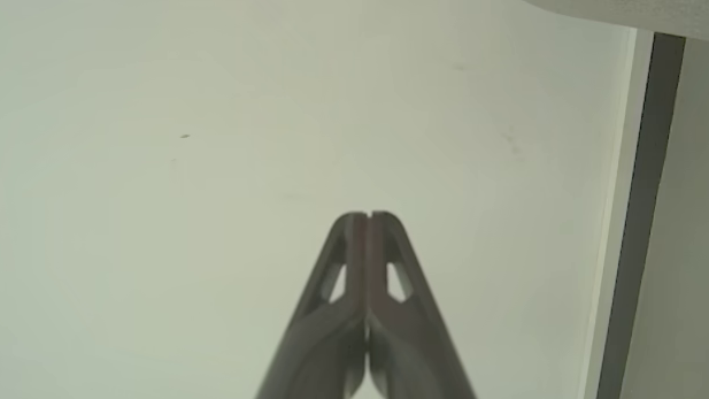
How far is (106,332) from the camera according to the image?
28.94 inches

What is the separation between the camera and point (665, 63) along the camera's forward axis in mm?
636

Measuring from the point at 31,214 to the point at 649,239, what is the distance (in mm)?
780

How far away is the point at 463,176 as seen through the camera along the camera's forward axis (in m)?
0.690

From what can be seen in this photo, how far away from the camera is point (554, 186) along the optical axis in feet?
2.305

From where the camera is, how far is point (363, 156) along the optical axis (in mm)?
672

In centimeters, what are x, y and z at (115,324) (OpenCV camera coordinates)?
(-30.2, 16.0, 73.3)

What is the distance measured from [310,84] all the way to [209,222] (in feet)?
0.680

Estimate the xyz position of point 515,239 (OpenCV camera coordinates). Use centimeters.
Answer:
(21.4, 5.3, 73.0)

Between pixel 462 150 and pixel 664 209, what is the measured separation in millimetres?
288

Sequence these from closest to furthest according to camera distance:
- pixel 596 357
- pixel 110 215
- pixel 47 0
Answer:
1. pixel 47 0
2. pixel 110 215
3. pixel 596 357

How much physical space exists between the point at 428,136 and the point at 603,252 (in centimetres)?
30.2

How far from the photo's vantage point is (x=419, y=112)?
654 millimetres

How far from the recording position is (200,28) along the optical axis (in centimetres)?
59.9

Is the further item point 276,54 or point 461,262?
point 461,262

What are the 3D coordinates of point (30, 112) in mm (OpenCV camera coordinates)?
(-341, -92, 616)

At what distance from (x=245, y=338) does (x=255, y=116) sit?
1.001 feet

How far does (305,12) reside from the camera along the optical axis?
602 mm

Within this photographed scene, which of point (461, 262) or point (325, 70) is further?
point (461, 262)

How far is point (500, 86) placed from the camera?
0.647 meters

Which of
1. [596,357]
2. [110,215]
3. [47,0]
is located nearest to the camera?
[47,0]

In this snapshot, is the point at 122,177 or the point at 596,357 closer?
the point at 122,177

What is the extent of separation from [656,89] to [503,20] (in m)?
0.208
